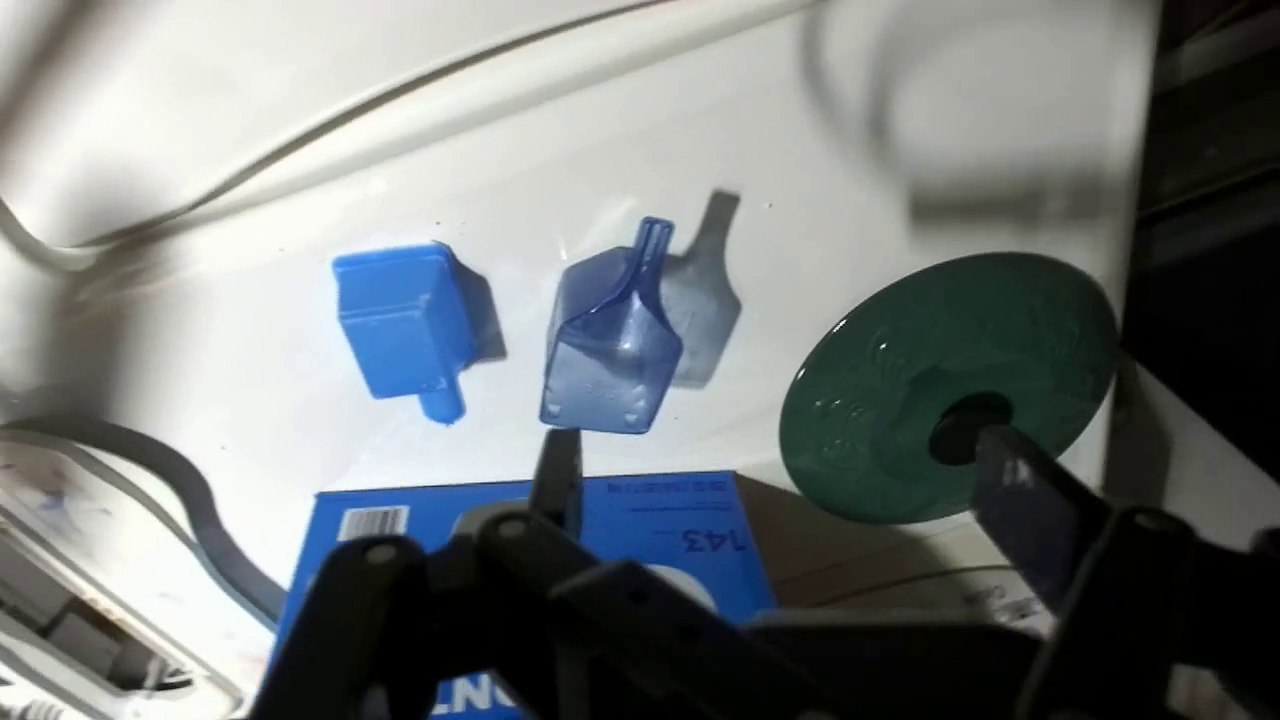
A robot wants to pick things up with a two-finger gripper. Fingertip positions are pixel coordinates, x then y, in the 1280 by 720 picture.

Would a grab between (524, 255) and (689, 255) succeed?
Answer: No

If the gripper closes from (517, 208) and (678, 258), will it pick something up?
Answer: No

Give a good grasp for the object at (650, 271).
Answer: [[531, 308], [690, 331]]

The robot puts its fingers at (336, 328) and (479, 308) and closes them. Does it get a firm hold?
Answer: Yes

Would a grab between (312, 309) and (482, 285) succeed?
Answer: Yes

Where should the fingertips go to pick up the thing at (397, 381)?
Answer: [[325, 305], [488, 342]]

